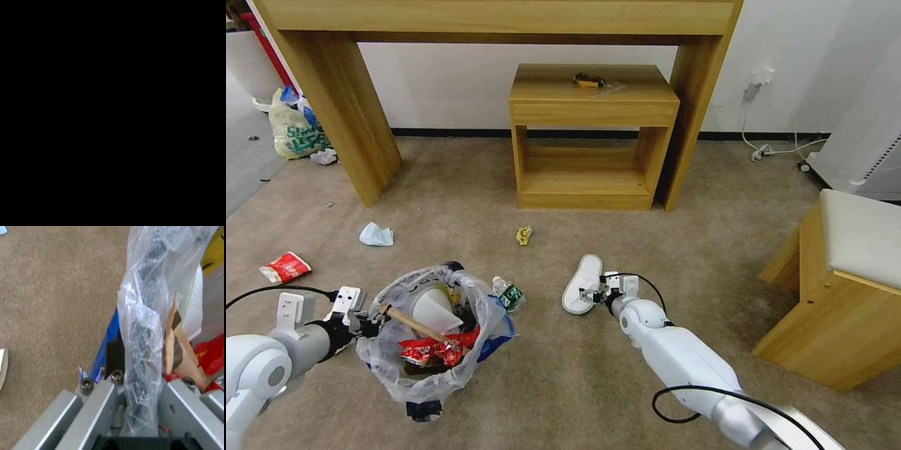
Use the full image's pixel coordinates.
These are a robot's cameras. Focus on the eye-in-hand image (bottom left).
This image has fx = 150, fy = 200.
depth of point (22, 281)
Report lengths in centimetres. Approximately 48.3 centimetres
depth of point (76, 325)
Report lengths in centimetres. Approximately 45.1 centimetres
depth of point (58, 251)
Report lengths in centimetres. Approximately 52.7 centimetres
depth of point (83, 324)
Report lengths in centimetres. Approximately 45.4 centimetres
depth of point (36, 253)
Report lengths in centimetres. Approximately 51.9 centimetres
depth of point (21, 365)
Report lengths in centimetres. Approximately 40.8 centimetres
